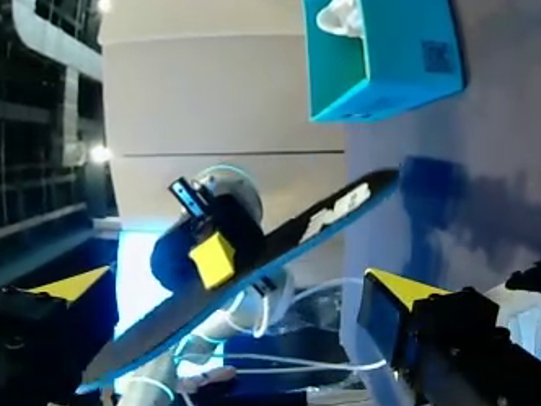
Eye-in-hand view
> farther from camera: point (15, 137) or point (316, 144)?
point (15, 137)
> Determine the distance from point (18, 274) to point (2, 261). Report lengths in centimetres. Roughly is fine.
31 centimetres
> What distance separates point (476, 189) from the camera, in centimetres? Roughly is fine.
38 centimetres
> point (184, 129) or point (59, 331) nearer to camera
point (59, 331)
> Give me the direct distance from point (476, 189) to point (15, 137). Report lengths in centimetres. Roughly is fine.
550 centimetres
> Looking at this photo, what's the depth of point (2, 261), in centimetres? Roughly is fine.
381 centimetres
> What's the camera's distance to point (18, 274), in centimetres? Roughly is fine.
395 centimetres
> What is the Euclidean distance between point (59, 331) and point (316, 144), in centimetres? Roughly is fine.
196 centimetres
